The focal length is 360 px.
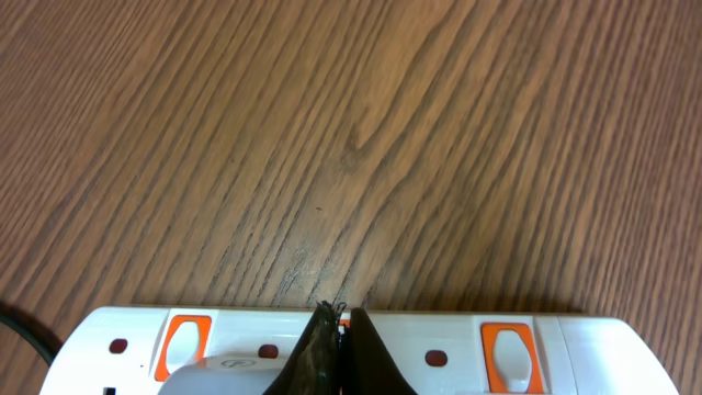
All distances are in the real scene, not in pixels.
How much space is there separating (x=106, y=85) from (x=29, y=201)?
7.1 centimetres

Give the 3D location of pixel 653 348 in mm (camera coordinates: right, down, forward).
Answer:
(111, 55, 128)

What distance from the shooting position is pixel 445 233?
0.485 feet

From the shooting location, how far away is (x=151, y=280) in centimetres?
15.8

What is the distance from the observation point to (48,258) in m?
0.167

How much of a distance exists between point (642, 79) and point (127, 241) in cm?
24.3

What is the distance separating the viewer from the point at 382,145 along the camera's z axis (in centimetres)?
16.2

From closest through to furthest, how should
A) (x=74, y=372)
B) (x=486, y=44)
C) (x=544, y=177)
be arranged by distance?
(x=74, y=372) → (x=544, y=177) → (x=486, y=44)

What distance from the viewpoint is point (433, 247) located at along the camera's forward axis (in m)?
0.147

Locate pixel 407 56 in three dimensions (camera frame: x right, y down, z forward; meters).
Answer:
(0.029, -0.068, 0.173)

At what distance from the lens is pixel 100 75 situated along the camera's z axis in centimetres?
19.3

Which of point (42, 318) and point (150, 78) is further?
point (150, 78)

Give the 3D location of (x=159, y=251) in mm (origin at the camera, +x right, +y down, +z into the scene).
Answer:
(-85, 25, 161)

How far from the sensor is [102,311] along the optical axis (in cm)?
13.8

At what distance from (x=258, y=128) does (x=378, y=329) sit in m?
0.108

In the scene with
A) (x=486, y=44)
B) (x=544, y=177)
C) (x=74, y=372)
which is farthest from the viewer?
(x=486, y=44)

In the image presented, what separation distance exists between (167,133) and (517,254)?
17.1 centimetres

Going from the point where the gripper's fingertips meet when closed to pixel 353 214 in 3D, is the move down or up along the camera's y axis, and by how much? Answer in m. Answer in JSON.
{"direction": "up", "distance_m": 0.027}

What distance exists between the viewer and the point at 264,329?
0.120 m

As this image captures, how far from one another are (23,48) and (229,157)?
0.502ft

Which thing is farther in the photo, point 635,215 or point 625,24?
point 625,24

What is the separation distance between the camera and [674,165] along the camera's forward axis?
0.471ft

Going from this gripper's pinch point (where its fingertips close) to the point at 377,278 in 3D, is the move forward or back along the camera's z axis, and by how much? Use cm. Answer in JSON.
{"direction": "forward", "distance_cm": 5.1}

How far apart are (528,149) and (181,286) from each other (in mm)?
162

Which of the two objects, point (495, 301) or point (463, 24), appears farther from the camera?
point (463, 24)

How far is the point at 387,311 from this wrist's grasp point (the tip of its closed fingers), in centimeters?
4.2

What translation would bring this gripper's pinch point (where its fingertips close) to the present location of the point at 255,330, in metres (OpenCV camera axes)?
(-0.031, 0.011, 0.026)
